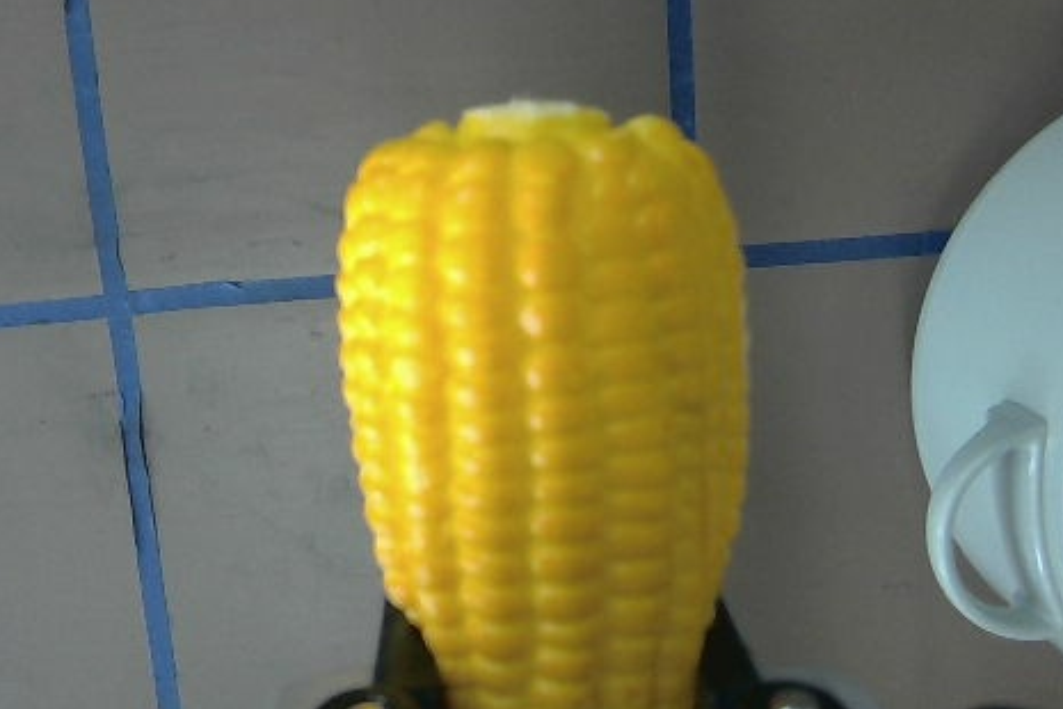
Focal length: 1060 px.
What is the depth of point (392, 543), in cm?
12.9
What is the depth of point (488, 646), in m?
0.122
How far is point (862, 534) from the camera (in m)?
0.458
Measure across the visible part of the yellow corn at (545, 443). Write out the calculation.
True size ≈ 4.8 cm
Endpoints: (353, 443), (746, 443)
Apparent size = 746 − 353 = 393 px
